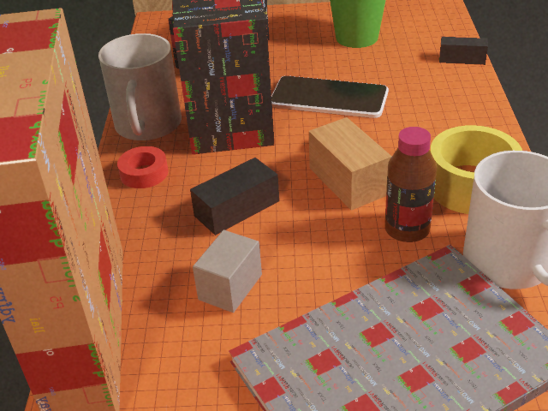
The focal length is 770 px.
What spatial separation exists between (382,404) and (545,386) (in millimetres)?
138

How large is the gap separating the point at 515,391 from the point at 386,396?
10.4cm

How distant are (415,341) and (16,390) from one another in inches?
47.73

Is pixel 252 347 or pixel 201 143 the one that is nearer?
pixel 252 347

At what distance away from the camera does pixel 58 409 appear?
612mm

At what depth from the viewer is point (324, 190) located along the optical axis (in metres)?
0.852

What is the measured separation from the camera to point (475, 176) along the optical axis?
70.0 centimetres

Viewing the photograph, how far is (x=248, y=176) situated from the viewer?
817 mm

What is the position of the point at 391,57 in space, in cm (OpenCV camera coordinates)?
(16.4, -20.6, 106.7)

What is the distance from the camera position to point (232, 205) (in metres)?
0.798

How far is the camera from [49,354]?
1.869 feet

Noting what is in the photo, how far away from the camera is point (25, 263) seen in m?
0.510

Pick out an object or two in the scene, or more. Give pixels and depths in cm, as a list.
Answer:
- block (348, 163): 80.2 cm

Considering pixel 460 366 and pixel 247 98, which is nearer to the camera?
pixel 460 366

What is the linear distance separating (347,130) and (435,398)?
0.335m

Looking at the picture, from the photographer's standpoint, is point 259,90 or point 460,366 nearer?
point 460,366

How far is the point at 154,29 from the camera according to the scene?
1170 mm

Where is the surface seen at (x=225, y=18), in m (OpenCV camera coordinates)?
(-0.052, -0.200, 0.820)
